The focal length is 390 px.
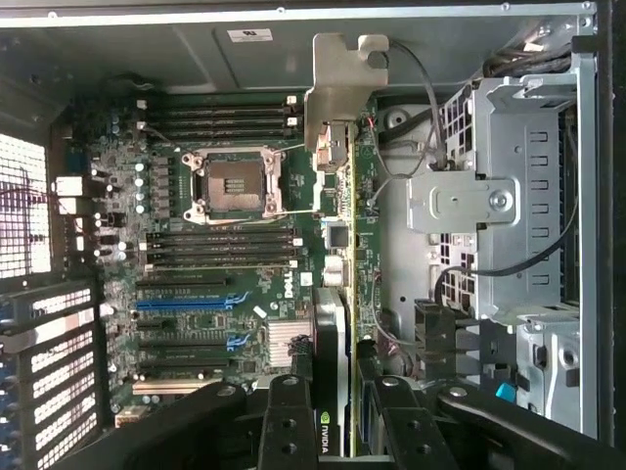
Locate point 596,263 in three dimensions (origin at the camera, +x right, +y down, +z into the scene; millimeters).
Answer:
(180, 15, 241)

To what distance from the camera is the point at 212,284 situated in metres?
0.38

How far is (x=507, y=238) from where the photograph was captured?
30.9 cm

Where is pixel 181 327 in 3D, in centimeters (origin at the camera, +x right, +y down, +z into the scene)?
(-13.2, 8.8, 38.7)

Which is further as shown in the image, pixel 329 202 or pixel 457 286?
pixel 329 202

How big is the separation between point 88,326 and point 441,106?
414mm

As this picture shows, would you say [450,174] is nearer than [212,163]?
Yes

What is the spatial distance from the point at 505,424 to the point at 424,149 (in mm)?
326

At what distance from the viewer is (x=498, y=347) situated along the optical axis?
30.9cm

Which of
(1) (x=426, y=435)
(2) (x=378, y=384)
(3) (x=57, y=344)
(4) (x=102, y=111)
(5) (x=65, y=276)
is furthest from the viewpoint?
(4) (x=102, y=111)

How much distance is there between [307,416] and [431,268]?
0.34 metres

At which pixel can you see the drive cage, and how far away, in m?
(498, 197), 0.308 m

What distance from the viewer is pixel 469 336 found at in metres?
0.31

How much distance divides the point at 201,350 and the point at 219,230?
122mm

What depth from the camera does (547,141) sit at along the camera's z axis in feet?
1.01

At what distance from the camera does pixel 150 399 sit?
0.38m

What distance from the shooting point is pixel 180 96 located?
0.38 meters

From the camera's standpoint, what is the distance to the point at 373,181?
380 mm
